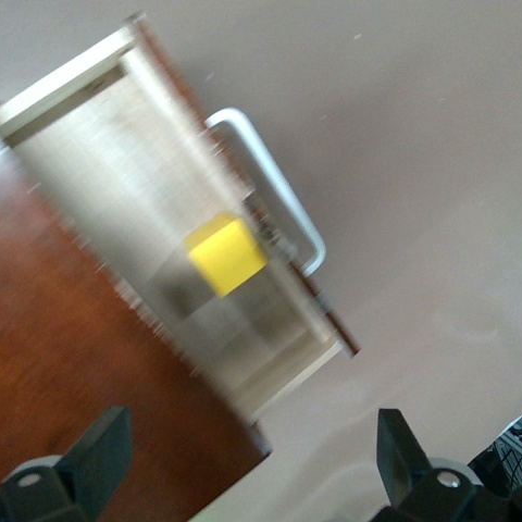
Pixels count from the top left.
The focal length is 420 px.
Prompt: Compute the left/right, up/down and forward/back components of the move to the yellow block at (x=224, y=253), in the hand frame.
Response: Left by 0.037 m / up by 0.055 m / forward by 0.198 m.

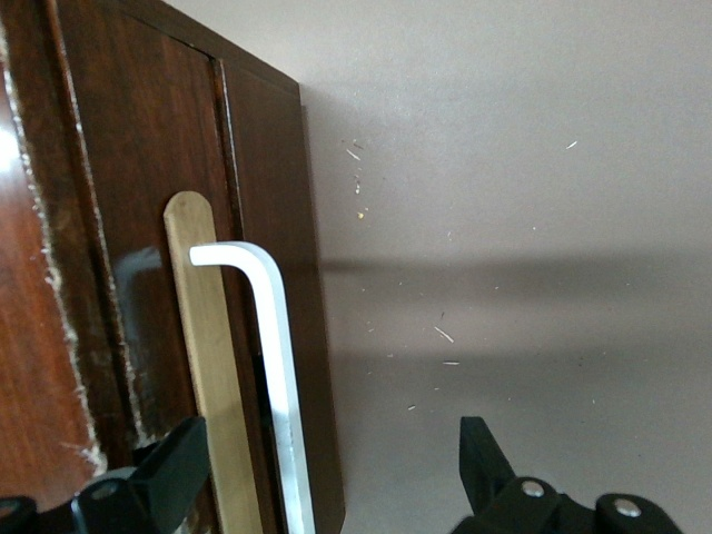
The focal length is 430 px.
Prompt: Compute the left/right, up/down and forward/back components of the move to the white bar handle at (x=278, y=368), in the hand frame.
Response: Left by 0.021 m / up by 0.024 m / forward by 0.005 m.

